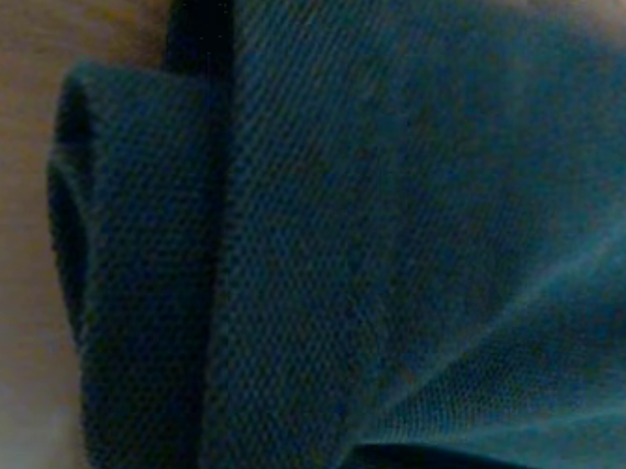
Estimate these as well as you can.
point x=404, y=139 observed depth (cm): 7.9
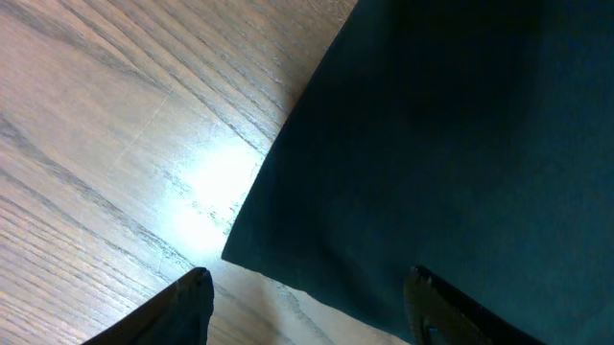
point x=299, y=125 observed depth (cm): 14.7
